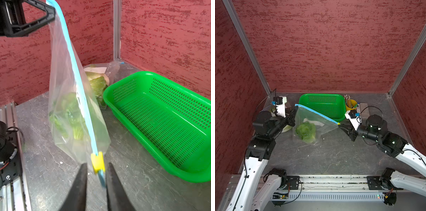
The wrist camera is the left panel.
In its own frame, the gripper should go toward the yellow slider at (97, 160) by 0.2 centimeters right and 0.8 centimeters up.
